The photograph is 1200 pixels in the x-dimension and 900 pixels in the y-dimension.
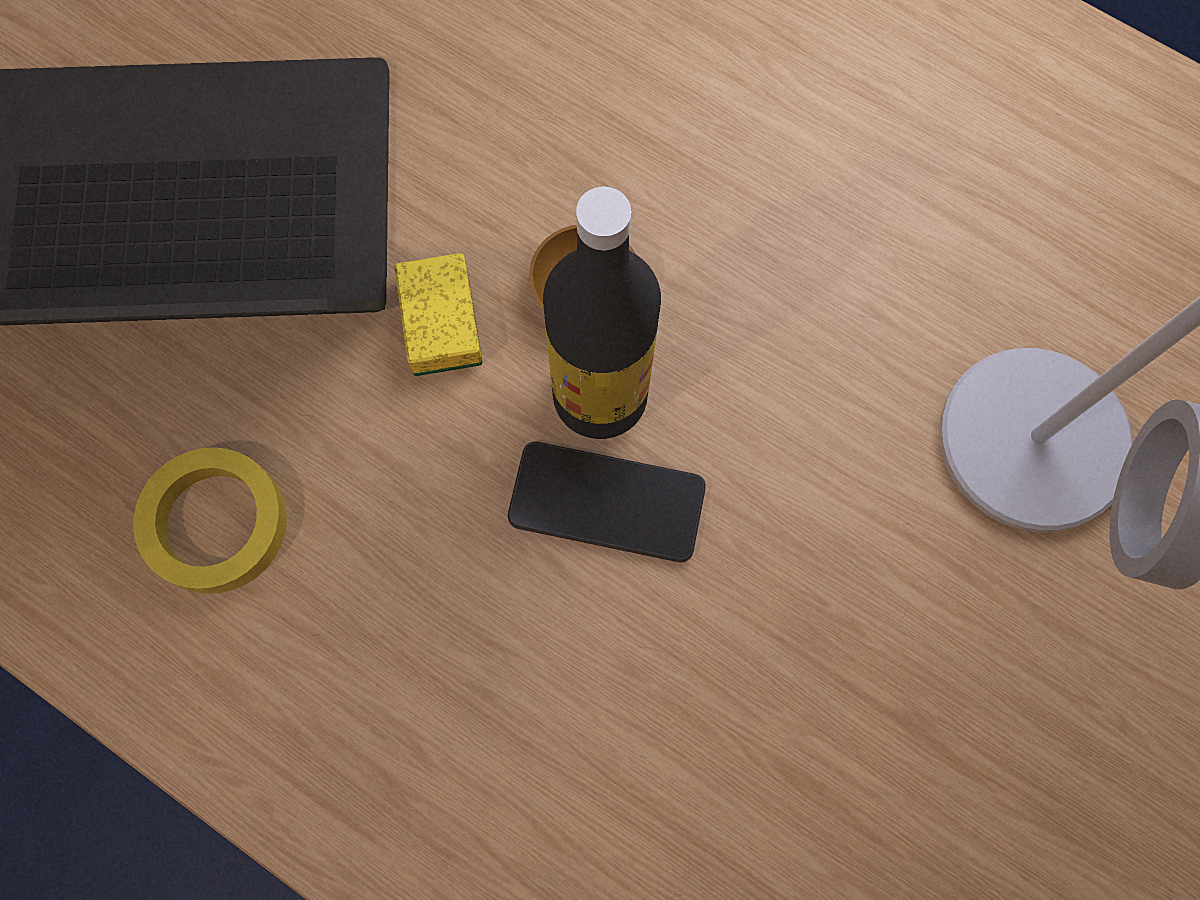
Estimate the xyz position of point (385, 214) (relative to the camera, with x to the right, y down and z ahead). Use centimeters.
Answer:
(-17.8, -19.5, 93.7)

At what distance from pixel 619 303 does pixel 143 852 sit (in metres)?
1.22

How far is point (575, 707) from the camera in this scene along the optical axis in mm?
835

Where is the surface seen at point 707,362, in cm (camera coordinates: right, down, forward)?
(8.7, -7.1, 91.3)

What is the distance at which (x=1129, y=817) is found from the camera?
2.677 ft

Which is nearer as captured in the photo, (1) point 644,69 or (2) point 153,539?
(2) point 153,539

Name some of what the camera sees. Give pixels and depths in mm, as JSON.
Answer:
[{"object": "bottle", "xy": [601, 322], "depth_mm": 695}, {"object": "phone", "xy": [607, 501], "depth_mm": 871}]

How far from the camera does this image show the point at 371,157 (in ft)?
3.12

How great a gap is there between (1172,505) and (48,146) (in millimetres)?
960

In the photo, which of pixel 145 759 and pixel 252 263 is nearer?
pixel 145 759

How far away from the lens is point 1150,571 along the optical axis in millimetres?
573

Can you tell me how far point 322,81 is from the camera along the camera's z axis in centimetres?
97.0

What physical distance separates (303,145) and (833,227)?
1.479ft

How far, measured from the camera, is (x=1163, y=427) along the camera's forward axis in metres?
0.61

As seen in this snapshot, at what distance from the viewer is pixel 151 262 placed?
921 mm

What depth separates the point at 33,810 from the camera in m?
1.53

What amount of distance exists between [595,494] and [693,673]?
15.4 centimetres

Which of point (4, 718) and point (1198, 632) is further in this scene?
point (4, 718)
